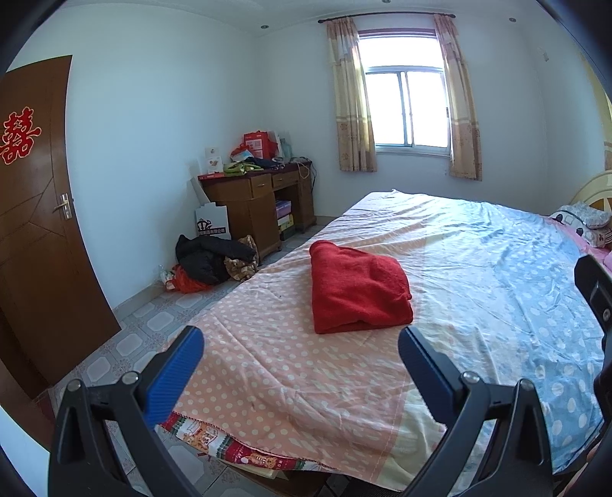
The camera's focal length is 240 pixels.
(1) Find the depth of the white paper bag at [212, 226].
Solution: The scene depth at the white paper bag at [212, 226] is 1.90 meters.
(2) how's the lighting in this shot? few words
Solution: bright daylight, window overexposed
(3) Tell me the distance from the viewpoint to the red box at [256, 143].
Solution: Seen from the camera, the red box at [256, 143] lies at a depth of 2.16 meters.
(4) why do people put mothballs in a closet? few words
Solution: to keep moths off clothes
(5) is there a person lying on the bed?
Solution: no, nobody there
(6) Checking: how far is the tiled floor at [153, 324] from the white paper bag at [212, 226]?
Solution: The vector from the tiled floor at [153, 324] to the white paper bag at [212, 226] has a length of 0.96 meters.
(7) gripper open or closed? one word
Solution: open
